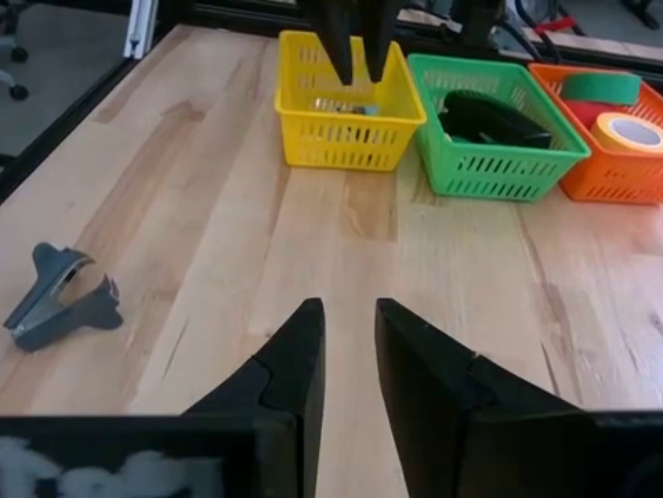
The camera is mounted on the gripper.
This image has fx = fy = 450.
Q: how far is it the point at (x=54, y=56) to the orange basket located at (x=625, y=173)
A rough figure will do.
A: 254 centimeters.
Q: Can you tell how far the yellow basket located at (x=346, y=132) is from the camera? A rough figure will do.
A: 34 centimeters.
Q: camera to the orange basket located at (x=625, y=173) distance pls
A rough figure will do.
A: 35 centimeters.
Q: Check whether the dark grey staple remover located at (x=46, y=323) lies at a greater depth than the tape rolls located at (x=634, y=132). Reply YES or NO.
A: NO.
